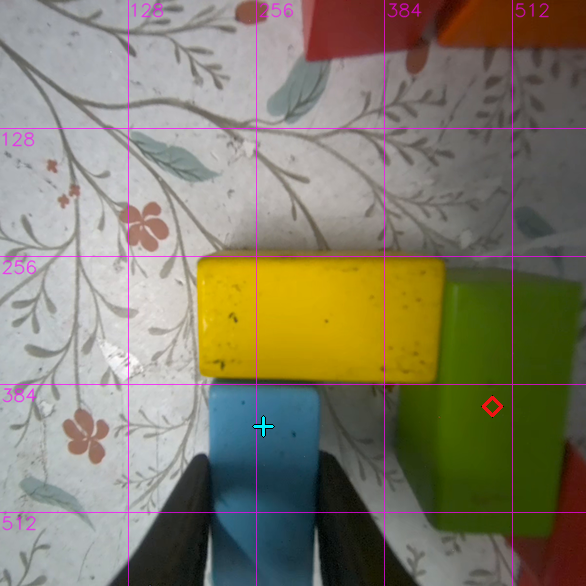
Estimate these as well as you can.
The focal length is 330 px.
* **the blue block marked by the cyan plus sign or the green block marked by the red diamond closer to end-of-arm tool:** The blue block.
